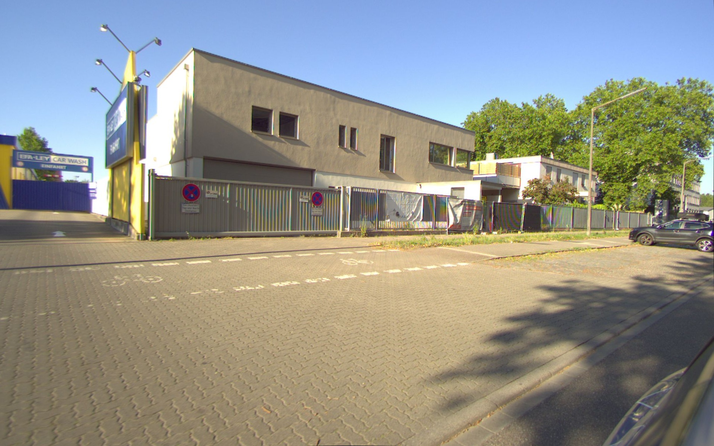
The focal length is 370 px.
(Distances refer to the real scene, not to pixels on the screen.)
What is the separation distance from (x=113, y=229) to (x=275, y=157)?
25.6 ft

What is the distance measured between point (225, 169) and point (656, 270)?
55.2 ft

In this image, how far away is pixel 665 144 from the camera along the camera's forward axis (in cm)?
4314

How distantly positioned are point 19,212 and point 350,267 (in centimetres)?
2111

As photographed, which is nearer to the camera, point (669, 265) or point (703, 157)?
point (669, 265)

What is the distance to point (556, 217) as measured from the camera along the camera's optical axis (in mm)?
29294

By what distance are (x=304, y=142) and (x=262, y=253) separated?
37.2 feet

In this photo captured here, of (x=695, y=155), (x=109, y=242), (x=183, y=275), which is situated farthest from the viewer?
(x=695, y=155)

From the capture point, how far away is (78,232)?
12.2 meters

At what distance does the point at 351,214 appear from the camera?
15.9 meters

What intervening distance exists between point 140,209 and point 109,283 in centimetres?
598

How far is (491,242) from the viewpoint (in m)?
15.4

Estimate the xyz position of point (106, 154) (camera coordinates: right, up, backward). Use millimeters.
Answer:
(-10873, 2752, -16337)

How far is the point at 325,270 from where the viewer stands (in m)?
7.97

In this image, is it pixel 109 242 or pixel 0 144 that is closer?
pixel 109 242

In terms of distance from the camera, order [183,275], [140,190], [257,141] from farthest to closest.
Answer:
[257,141], [140,190], [183,275]

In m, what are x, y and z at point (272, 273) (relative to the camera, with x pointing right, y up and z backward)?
(-1.56, -1.04, -7.26)

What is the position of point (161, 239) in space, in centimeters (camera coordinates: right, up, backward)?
(-582, -61, -1127)

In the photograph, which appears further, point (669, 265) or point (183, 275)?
point (669, 265)

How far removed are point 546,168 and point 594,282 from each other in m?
34.6

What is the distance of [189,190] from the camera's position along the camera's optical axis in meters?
12.2

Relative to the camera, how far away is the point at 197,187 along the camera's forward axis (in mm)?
12327

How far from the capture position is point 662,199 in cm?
5504
